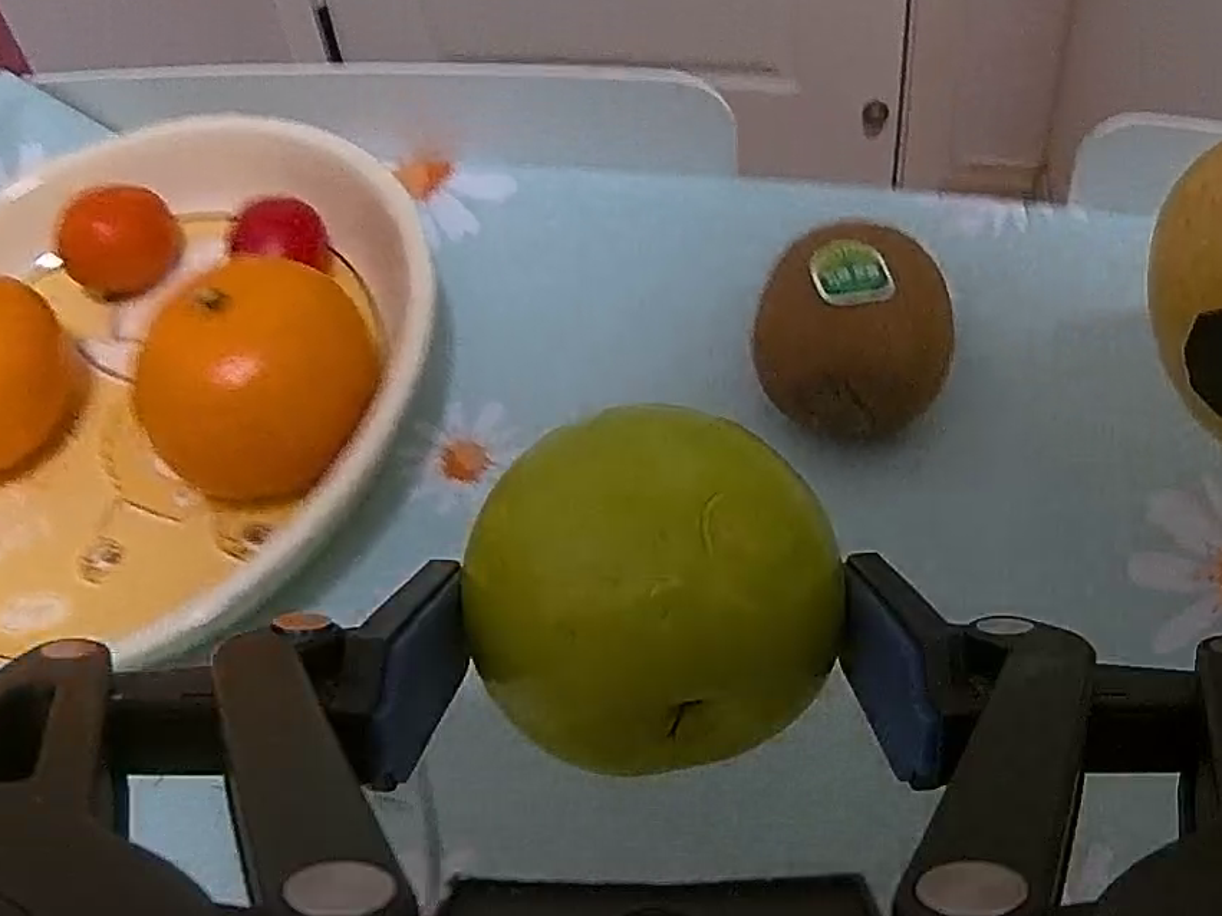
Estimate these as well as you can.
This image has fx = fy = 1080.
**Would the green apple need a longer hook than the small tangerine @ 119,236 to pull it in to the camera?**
no

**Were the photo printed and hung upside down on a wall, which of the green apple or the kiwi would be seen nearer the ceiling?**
the green apple

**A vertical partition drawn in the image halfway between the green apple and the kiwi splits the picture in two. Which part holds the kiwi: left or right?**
right

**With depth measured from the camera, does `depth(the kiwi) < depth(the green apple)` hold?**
no

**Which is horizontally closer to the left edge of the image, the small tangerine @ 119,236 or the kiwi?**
the small tangerine

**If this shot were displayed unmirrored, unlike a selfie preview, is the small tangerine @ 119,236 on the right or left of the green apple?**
left

